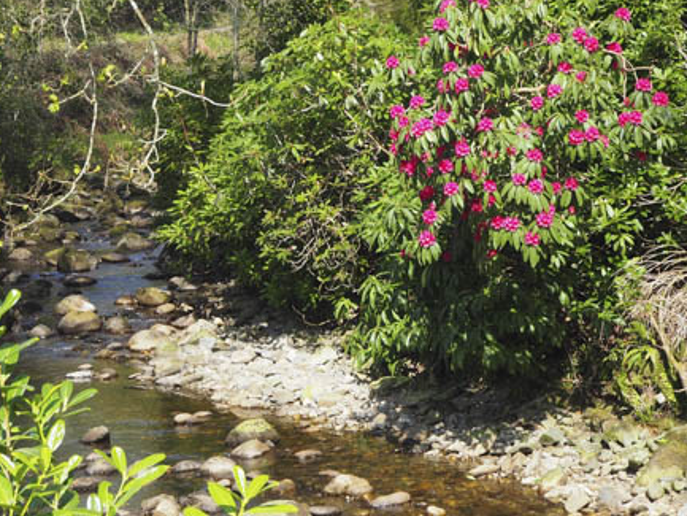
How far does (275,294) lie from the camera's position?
13528mm

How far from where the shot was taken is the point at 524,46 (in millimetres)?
9082

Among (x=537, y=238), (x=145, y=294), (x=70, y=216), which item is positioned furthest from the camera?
(x=70, y=216)

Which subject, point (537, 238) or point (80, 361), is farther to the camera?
point (80, 361)

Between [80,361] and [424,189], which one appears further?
[80,361]

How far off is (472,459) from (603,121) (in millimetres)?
3093

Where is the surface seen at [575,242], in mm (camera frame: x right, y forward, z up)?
(1930, 9457, 132)

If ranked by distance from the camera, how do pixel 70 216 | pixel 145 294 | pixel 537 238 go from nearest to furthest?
pixel 537 238 → pixel 145 294 → pixel 70 216

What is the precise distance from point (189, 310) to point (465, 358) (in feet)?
21.1

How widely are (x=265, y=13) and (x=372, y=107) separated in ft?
16.5

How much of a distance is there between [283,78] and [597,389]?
496cm

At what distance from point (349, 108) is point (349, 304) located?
206 centimetres

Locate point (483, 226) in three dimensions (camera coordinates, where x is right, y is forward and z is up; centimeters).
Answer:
(112, 909, 26)

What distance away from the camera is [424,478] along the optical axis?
9.51 metres

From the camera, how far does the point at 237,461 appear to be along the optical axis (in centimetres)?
1016

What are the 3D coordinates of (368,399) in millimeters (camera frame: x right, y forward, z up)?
(255, 11401, -1435)

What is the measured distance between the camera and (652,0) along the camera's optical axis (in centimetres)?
993

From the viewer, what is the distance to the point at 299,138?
500 inches

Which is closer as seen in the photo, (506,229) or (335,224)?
(506,229)

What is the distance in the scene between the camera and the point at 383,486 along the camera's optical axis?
9.41 meters

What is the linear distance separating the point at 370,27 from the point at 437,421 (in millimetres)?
4409

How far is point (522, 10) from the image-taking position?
8.93 metres

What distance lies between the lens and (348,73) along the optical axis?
12.0m
